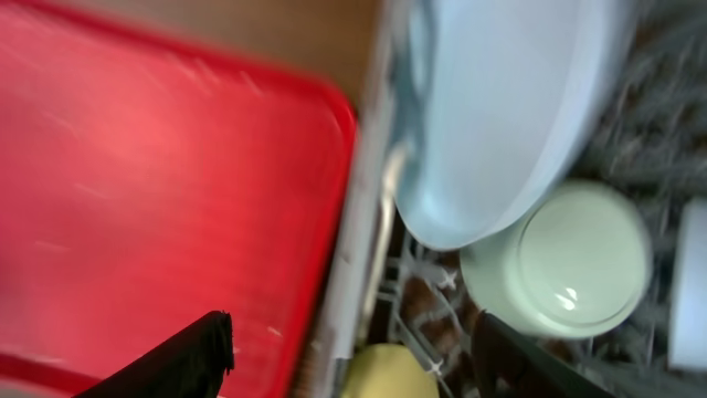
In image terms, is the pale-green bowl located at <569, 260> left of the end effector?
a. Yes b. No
b.
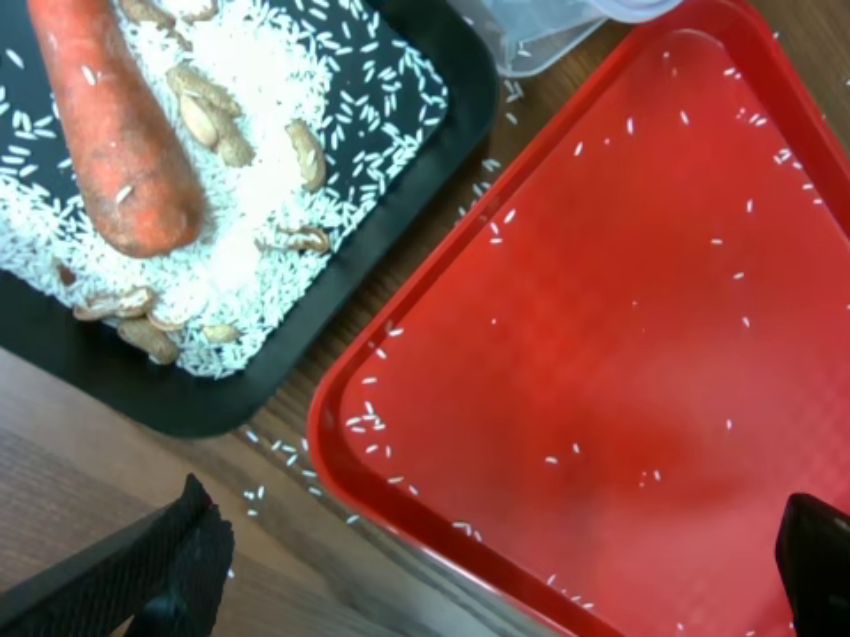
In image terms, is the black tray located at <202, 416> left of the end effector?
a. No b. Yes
b.
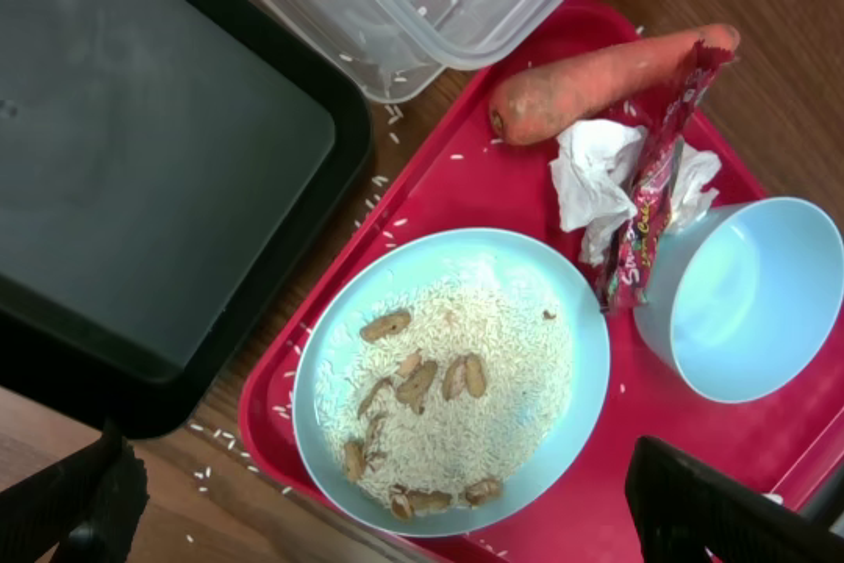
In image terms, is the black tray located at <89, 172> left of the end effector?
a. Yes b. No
a.
